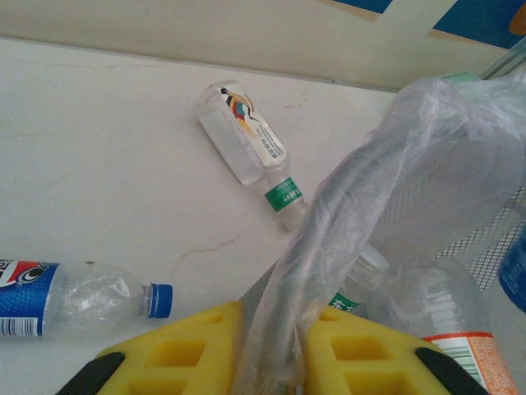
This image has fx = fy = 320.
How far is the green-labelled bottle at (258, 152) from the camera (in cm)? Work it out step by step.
Physical size ~ 7.2 cm
Edges: (231, 172), (278, 139)
Size in the image = sqrt((278 - 231)**2 + (172 - 139)**2) = 57 px
Distance = focal length * physical size / size in the image = 320 * 7.2 / 57 = 40.4 cm
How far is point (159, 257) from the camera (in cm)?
34.2
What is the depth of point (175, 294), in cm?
33.2
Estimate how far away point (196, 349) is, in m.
0.070
